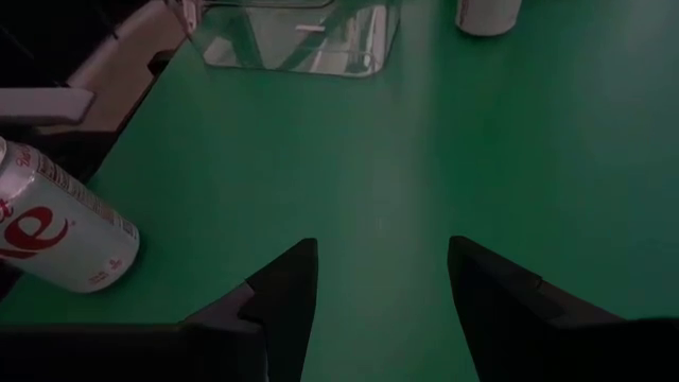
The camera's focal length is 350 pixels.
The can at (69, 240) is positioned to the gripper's left.
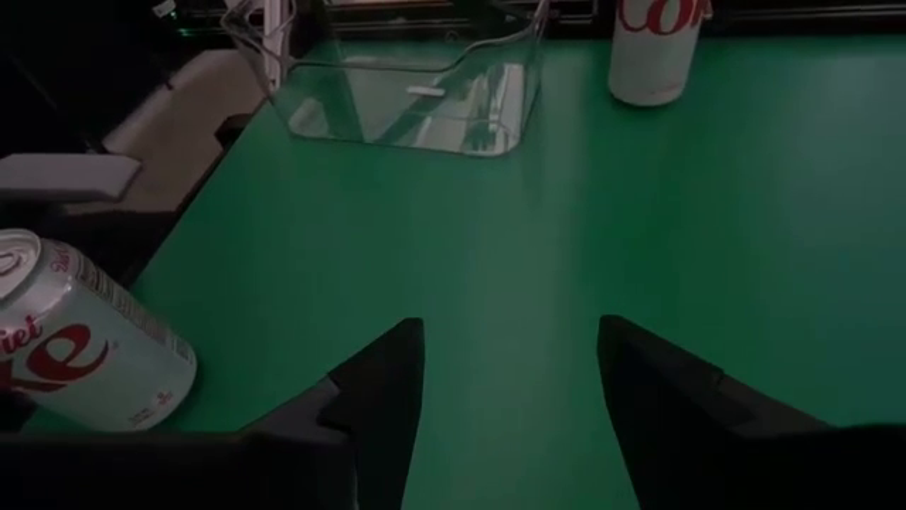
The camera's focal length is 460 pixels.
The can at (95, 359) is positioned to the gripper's left.
